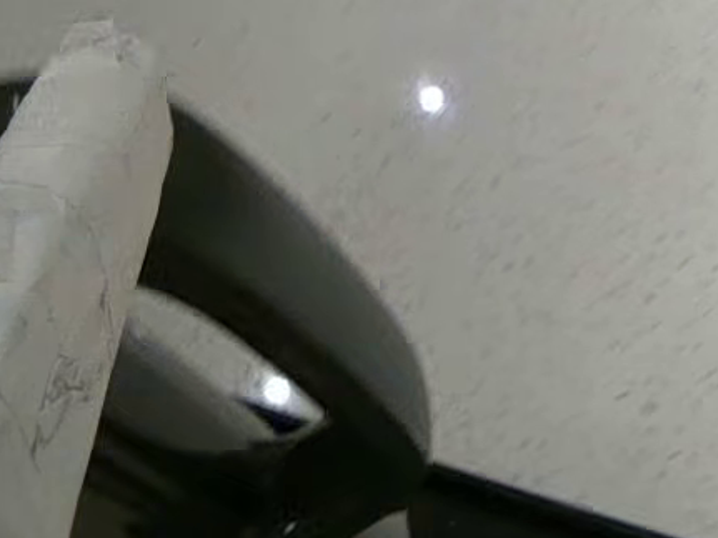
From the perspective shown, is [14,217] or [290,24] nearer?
[14,217]

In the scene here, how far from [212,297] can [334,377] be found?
0.112ft

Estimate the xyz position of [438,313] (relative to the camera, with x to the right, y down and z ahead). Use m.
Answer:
(0.030, 0.016, 0.395)

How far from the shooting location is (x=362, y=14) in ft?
1.645

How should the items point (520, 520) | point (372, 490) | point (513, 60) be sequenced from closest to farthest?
point (372, 490) → point (520, 520) → point (513, 60)

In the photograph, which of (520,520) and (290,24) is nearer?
(520,520)

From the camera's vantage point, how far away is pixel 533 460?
1.154 feet

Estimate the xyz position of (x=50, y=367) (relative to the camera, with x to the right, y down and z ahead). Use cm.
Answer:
(-2.2, 0.7, 8.3)

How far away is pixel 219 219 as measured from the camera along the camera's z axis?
0.177 metres

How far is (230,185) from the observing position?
18.1 cm

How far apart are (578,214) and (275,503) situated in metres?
0.188

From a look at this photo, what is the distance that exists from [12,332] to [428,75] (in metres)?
0.399

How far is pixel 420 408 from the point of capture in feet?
0.752

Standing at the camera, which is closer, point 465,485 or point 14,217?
point 14,217

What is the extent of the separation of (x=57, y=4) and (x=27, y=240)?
1.787ft

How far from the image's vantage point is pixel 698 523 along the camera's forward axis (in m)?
0.323

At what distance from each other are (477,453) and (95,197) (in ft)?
0.932

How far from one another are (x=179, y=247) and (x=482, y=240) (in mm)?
246

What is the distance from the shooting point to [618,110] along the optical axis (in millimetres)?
413

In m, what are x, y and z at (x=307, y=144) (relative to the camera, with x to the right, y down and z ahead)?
(-0.021, -0.055, 0.466)

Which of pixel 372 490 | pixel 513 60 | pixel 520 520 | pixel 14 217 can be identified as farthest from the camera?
pixel 513 60

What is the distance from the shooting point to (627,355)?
35.8 cm

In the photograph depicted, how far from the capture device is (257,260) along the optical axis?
18.2 cm
